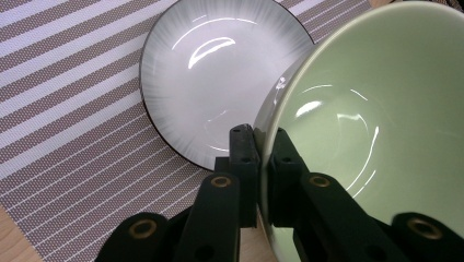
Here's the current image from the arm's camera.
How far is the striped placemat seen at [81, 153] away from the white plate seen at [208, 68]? ~14.5 cm.
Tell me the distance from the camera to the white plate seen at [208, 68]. ~24.4 cm.
